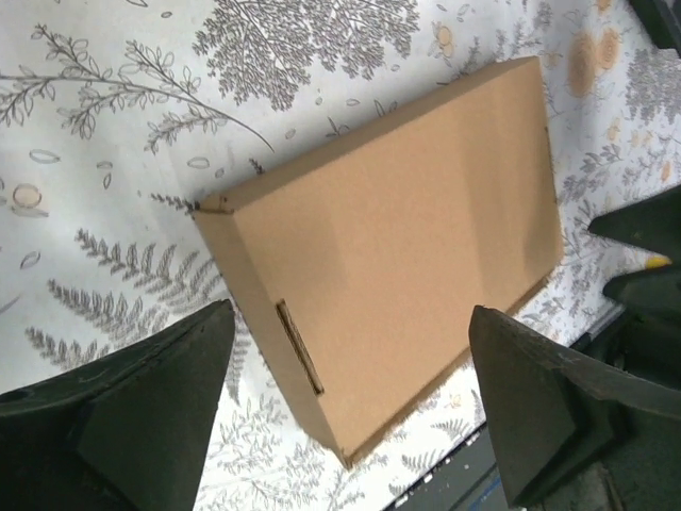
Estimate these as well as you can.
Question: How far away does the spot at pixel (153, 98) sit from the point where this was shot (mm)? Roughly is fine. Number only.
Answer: 170

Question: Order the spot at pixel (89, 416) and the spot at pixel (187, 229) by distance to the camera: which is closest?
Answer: spot at pixel (89, 416)

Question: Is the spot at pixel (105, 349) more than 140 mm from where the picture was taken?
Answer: Yep.

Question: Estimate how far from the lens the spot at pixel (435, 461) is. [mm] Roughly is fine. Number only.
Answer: 315

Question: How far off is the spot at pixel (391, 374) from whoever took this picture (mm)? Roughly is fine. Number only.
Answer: 222

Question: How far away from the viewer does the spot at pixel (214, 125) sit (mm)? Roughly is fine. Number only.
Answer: 185

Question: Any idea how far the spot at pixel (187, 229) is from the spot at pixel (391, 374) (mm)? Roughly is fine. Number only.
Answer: 116

